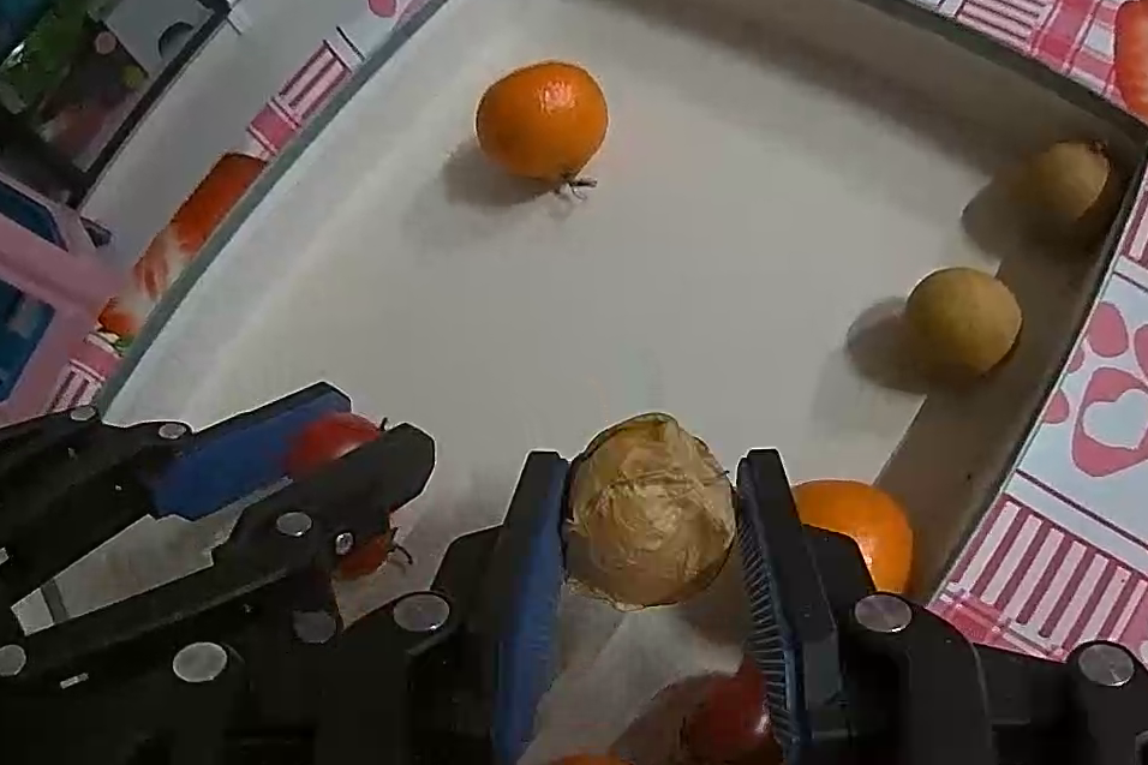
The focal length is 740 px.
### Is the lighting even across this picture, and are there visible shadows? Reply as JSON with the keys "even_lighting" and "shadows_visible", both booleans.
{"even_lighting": false, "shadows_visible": true}

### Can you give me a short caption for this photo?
Robot gripper picking fruit from a tray

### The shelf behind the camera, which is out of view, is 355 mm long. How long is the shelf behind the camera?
The shelf behind the camera is 355 mm long.

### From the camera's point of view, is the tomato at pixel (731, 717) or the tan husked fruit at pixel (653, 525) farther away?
The tomato.

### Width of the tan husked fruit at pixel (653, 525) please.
0.024 m.

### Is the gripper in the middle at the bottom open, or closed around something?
Closed around something

